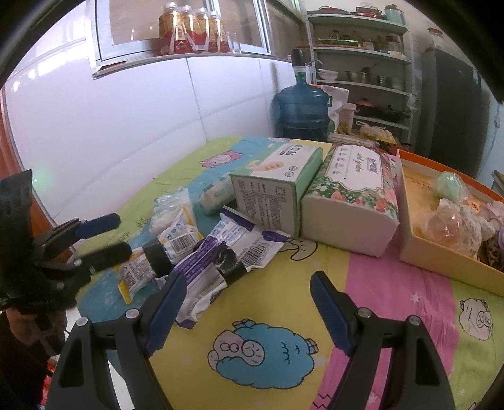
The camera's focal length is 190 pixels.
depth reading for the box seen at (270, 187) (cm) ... 16.2
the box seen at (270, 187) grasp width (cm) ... 6.8
